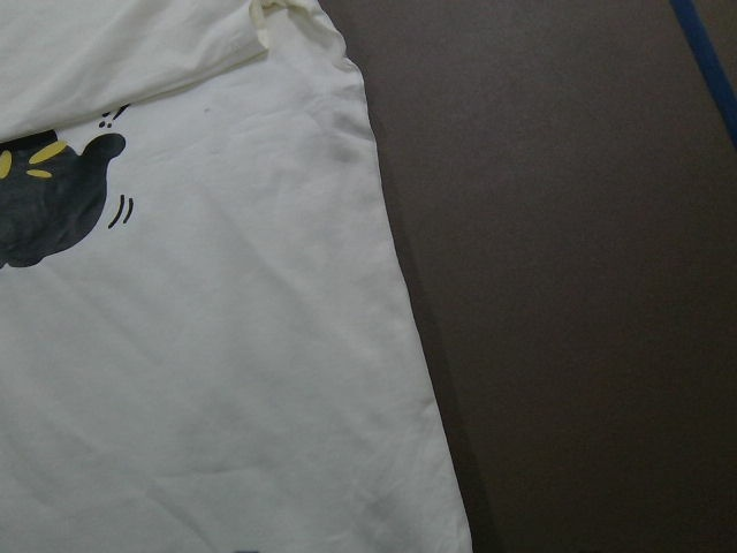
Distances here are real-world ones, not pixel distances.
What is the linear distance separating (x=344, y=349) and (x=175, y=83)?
0.200 metres

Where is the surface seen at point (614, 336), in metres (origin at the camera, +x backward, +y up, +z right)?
(-0.244, -0.028, 0.112)

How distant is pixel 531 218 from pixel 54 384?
0.897ft

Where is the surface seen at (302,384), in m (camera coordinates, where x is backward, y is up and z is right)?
(-0.268, -0.055, -0.034)

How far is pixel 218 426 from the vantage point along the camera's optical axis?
272 mm

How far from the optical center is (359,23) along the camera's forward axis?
1.043ft

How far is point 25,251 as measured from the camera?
32.3cm

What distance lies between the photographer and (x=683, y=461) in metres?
0.226

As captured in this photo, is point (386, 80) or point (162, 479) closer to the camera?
point (162, 479)

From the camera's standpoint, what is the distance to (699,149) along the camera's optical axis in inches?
10.11

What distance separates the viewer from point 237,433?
0.881 feet

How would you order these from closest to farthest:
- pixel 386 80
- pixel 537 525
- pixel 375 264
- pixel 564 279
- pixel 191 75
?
pixel 537 525 < pixel 564 279 < pixel 375 264 < pixel 386 80 < pixel 191 75

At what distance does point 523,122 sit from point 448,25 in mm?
76

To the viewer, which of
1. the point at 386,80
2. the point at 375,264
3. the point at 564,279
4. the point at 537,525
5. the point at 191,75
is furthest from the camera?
the point at 191,75

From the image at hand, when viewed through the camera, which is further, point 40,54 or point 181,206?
point 40,54

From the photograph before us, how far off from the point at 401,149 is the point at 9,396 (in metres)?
0.261

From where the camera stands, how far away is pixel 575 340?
0.247 m

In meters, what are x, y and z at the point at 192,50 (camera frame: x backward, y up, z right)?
(-0.333, 0.140, -0.111)

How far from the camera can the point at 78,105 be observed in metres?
0.340

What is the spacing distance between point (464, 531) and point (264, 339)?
13.2cm

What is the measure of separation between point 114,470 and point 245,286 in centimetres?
11.7

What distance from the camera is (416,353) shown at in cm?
25.9

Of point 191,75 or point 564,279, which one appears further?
point 191,75
